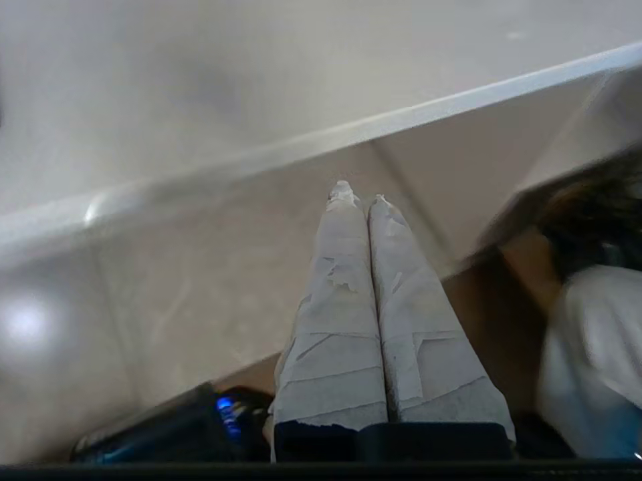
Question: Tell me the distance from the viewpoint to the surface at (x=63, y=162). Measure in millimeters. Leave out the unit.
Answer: 415

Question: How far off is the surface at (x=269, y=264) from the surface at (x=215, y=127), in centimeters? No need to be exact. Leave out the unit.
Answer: 93

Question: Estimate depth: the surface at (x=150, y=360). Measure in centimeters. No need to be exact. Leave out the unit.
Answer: 118

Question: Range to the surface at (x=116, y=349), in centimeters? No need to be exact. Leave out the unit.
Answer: 119

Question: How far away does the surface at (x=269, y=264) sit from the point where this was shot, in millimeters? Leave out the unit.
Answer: 1368

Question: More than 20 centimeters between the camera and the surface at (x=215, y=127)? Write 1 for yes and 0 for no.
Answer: 1

